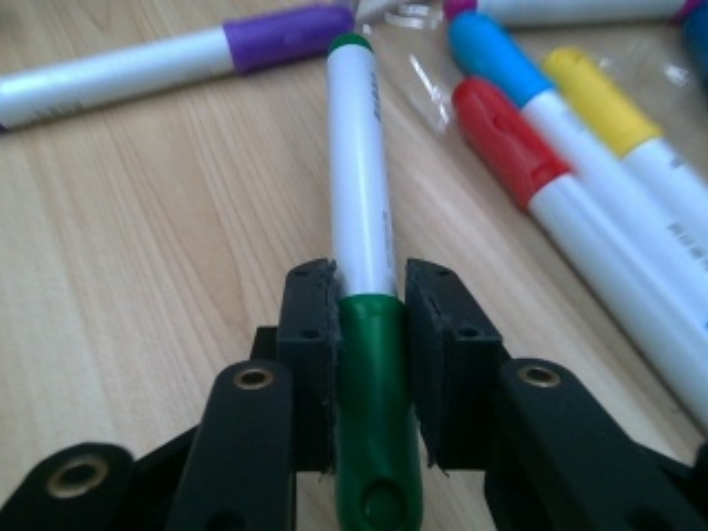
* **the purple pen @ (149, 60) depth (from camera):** 15.7 centimeters
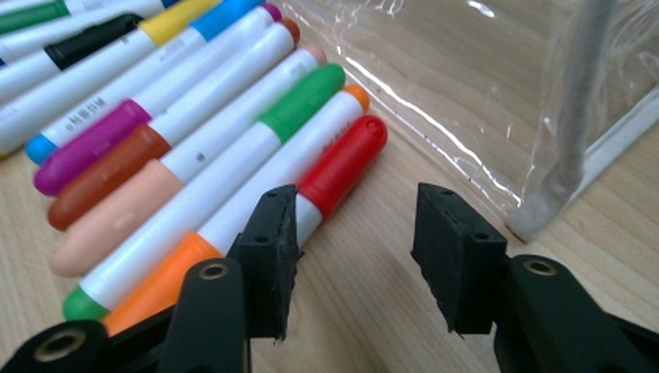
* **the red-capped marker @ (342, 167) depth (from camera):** 12.5 centimeters
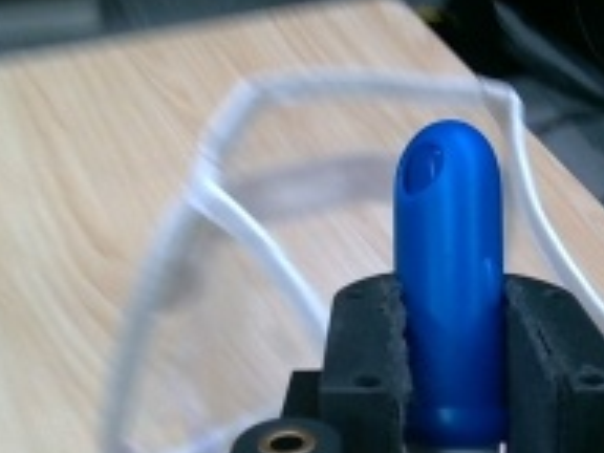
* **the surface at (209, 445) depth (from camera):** 35.9 centimeters
